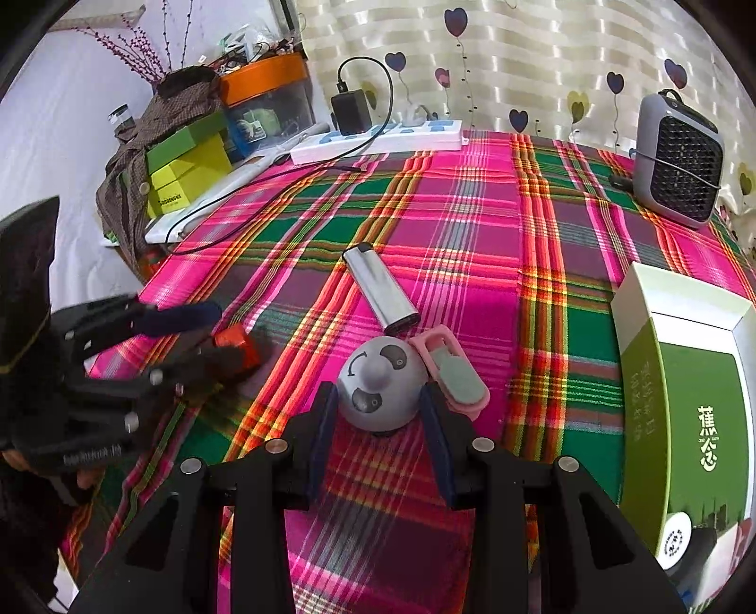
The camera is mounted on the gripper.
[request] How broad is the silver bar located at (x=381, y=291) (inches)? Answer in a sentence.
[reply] In reality, the silver bar located at (x=381, y=291) is 0.9 in wide.
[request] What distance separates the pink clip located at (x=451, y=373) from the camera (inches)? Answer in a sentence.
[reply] The pink clip located at (x=451, y=373) lies at roughly 4.7 in from the camera.
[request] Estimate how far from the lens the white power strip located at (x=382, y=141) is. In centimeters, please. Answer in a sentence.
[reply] From where the picture was taken, the white power strip located at (x=382, y=141) is about 33.7 cm away.
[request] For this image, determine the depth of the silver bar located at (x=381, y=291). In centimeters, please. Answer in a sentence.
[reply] The camera sees the silver bar located at (x=381, y=291) at a depth of 17.3 cm.
